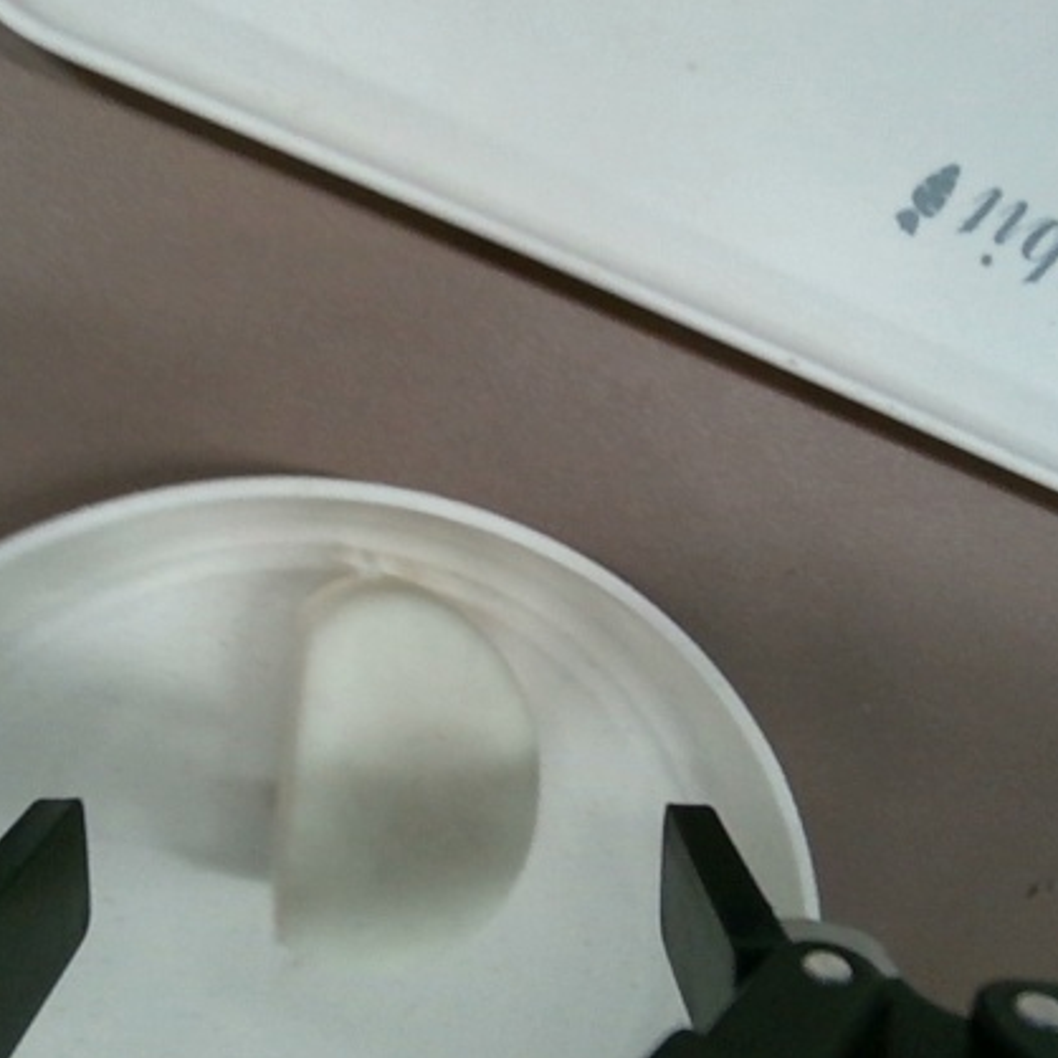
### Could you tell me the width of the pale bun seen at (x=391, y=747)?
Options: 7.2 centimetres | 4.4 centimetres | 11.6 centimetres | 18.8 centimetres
4.4 centimetres

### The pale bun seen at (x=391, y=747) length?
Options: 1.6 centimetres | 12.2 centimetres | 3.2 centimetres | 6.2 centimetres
6.2 centimetres

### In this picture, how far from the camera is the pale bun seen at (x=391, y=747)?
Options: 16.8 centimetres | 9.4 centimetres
16.8 centimetres

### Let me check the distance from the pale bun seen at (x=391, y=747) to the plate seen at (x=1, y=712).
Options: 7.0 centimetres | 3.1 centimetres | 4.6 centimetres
7.0 centimetres

